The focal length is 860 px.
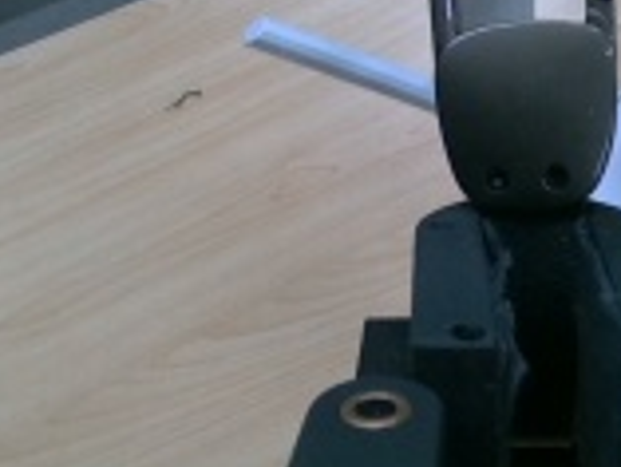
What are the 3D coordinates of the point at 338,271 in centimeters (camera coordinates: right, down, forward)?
(1.3, 1.5, 35.4)

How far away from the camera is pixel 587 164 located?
0.110 metres

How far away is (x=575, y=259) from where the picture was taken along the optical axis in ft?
0.341

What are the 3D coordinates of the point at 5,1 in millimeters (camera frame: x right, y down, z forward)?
(-559, -435, 1708)

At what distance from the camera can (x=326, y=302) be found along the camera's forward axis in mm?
344

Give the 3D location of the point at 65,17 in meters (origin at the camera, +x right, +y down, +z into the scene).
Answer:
(-0.434, -0.393, 1.640)

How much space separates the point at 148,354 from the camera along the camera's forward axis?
345 mm

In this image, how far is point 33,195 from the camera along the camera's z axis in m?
0.417

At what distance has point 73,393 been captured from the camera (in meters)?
0.340

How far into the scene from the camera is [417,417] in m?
0.072

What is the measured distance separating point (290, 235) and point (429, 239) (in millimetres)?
266

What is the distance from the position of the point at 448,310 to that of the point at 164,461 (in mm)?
248

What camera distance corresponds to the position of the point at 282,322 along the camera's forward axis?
343 millimetres

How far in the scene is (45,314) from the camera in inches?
14.49

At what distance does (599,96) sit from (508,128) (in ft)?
0.041

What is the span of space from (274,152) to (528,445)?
31.5cm
